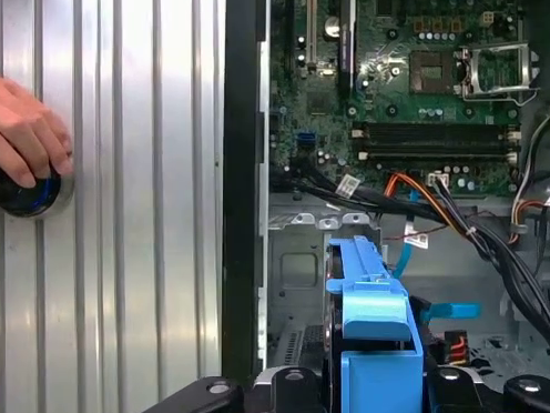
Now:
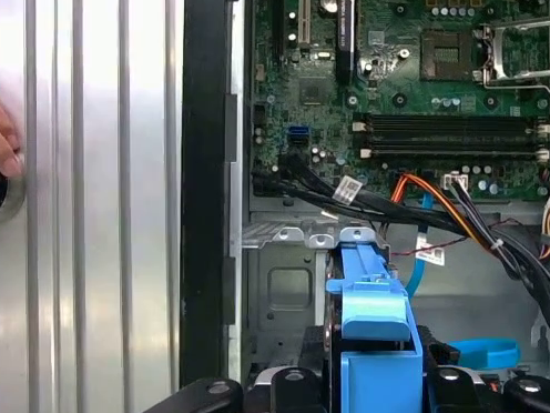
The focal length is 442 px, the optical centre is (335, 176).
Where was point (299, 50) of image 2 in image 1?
[307, 68]
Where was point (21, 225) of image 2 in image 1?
[70, 217]
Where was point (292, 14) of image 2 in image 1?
[301, 39]
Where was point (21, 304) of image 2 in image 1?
[70, 284]
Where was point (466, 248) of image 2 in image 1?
[446, 234]
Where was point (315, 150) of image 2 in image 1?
[320, 153]
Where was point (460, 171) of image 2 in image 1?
[442, 171]
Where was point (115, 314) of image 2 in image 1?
[150, 293]
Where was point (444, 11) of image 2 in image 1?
[429, 36]
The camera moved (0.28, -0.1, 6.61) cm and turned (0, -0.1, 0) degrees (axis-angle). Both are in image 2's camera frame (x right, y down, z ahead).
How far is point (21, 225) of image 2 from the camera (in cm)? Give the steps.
In image 1: (70, 217)
Lens distortion: small
Without the rotation = (70, 217) rotated by (0, 0.1, 0) degrees = (71, 217)
Disparity in x = 71 − 21 = 50 px
Pixels from centre = 71 − 335 = -264 px
Depth = (focal length × move right − pixels from centre × move ahead) ÷ disparity = (442 × 0.28 − (-264) × 6.61) ÷ 50 = (123.76 − (-1745.04)) ÷ 50 = 1868.8 ÷ 50 = 37.4 cm
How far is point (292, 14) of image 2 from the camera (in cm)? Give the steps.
In image 1: (301, 39)
Lens distortion: small
Without the rotation = (301, 39) rotated by (0, 0.1, 0) degrees = (302, 39)
Disparity in y = 39 − 14 = 25 px
Pixels from centre = 39 − 176 = -137 px
Depth = (focal length × move down − pixels from centre × move ahead) ÷ disparity = (442 × (-0.1) − (-137) × 6.61) ÷ 25 = (-44.2 − (-905.57)) ÷ 25 = 861.37 ÷ 25 = 34.5 cm
